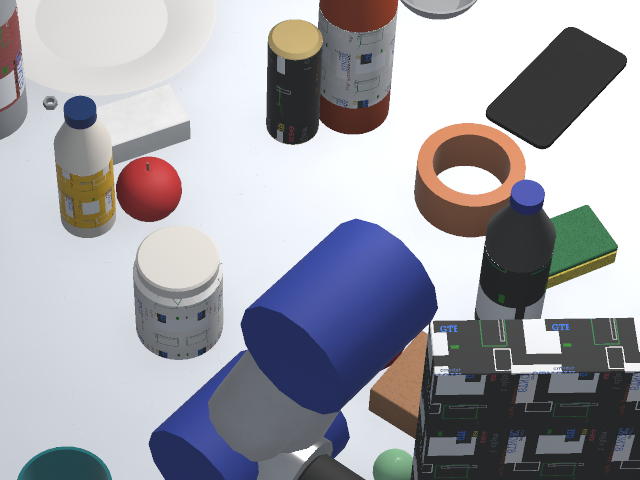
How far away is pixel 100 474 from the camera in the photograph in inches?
74.94

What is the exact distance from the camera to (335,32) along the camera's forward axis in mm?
2149

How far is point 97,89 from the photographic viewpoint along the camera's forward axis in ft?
7.422

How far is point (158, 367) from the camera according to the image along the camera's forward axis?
207.5cm

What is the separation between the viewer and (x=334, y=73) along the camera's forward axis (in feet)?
7.198

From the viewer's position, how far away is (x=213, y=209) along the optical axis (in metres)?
2.192

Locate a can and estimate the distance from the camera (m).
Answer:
(293, 81), 2.166 m

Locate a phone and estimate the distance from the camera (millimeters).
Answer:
[556,87], 2294 millimeters

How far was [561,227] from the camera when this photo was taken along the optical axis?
85.00 inches

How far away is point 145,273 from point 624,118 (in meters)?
0.565

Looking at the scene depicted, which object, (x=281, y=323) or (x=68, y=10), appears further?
(x=68, y=10)

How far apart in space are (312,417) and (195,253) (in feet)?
1.032

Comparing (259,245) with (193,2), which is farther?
(193,2)

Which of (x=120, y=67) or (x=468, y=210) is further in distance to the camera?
(x=120, y=67)

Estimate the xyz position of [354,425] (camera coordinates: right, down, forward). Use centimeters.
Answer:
(3.1, 16.9, 204.2)

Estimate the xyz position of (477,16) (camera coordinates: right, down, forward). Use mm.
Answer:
(166, -236, 2364)

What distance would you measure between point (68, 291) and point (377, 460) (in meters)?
0.354

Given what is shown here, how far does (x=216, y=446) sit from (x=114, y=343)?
313 mm

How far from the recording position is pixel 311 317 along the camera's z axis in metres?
1.615
